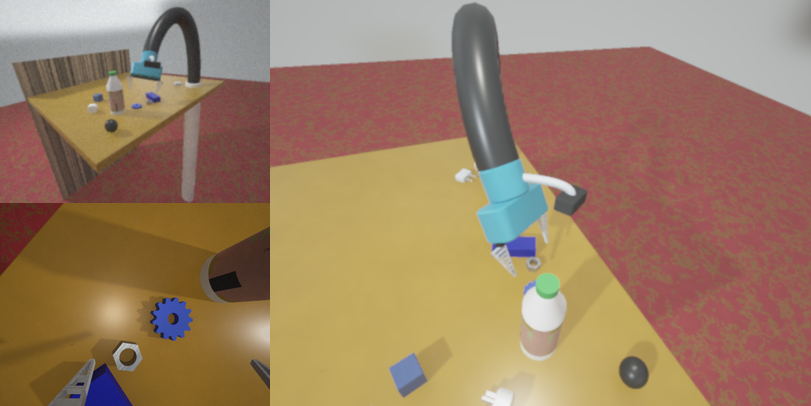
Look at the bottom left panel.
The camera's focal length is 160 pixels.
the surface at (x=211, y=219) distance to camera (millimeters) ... 195
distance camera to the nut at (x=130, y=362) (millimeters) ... 157
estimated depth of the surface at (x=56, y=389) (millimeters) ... 150
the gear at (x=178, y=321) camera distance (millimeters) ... 168
